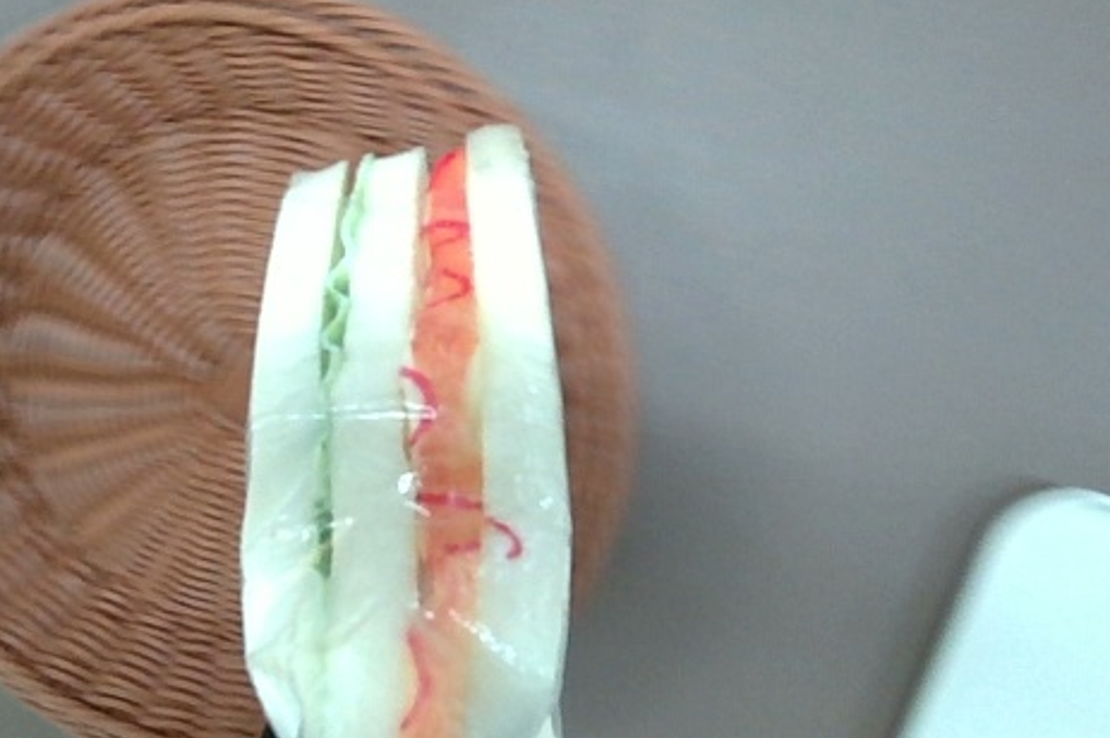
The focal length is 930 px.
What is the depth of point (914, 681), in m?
0.38
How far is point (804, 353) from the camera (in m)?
0.37
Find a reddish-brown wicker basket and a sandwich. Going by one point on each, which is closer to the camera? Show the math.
Reddish-brown wicker basket: pixel (44, 391), depth ≈ 38.6 cm
Sandwich: pixel (411, 511), depth ≈ 13.1 cm
Compare the depths: 13.1 < 38.6
Closer: sandwich
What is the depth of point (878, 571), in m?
0.38
